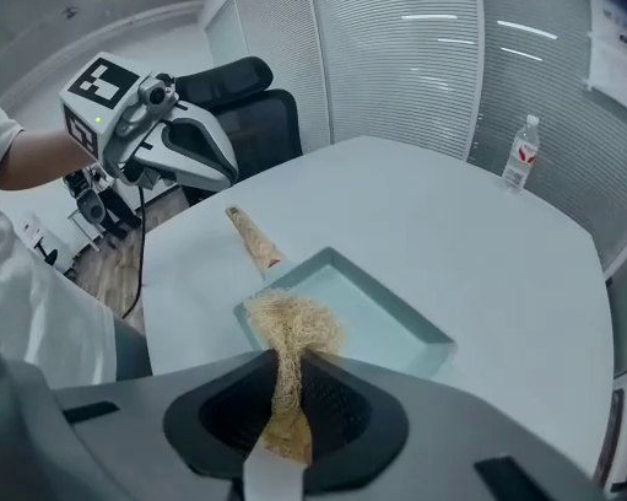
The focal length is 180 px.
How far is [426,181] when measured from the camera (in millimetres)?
415

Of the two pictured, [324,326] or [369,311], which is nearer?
[324,326]

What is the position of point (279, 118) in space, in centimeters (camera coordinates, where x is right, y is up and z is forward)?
(-11.3, 47.7, 59.3)

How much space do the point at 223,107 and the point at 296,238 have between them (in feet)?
1.749

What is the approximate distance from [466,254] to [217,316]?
0.370 m

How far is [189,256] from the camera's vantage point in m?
0.306

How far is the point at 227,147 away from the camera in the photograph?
0.171m

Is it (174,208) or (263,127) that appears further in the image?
(174,208)

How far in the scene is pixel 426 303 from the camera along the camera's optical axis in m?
0.201

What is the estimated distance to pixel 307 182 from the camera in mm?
454

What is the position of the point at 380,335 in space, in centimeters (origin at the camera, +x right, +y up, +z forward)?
(7.3, -8.9, 18.2)

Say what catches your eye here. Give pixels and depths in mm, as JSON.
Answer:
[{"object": "pan", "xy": [389, 308], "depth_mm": 197}, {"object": "scrubber", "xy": [288, 321], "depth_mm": 107}]

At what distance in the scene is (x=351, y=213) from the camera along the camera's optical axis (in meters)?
0.345

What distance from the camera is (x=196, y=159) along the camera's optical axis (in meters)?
0.142

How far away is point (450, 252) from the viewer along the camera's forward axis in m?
0.252

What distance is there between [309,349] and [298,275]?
13.7 centimetres

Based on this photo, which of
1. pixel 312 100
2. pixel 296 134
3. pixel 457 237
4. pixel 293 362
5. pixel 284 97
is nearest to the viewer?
pixel 293 362

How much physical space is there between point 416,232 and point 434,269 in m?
0.077
